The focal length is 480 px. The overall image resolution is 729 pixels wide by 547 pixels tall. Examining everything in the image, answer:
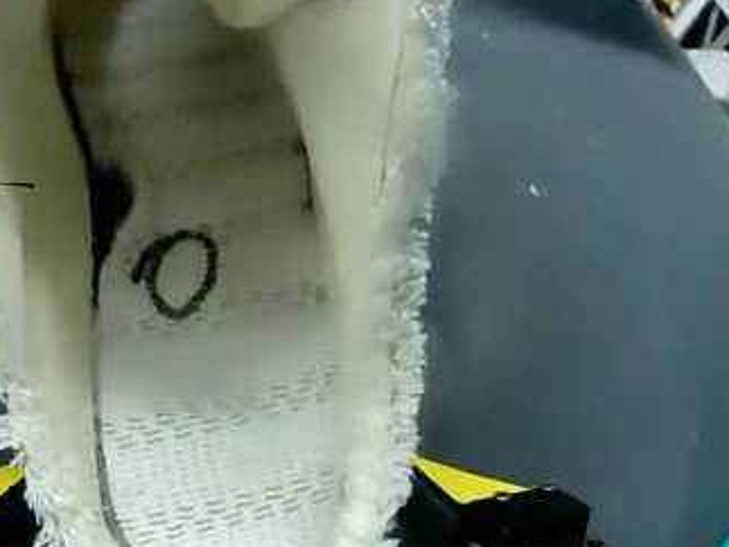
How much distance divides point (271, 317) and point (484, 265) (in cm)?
7.9

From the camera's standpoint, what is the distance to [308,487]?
0.354 feet

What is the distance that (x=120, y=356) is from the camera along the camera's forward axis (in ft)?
0.347

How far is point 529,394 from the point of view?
0.498 ft

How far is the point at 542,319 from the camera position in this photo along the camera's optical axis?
16.4 cm

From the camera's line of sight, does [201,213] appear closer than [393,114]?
No

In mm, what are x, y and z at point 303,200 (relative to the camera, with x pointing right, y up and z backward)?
(-17, 21, -138)

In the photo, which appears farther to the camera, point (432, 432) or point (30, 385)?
point (432, 432)

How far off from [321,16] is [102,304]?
8.8cm

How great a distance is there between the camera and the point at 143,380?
105 millimetres

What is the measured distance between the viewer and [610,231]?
195mm

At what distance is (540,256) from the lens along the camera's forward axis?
0.174 m

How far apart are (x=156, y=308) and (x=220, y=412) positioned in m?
0.032

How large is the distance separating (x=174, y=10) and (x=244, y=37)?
0.109ft

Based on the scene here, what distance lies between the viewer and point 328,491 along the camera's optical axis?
0.109 metres

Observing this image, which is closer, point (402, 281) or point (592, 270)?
point (402, 281)

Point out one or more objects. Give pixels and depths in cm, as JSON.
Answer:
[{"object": "bare shoe", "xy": [201, 281], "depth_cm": 12.0}]

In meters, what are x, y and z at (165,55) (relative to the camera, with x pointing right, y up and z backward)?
(-0.067, 0.081, -0.149)
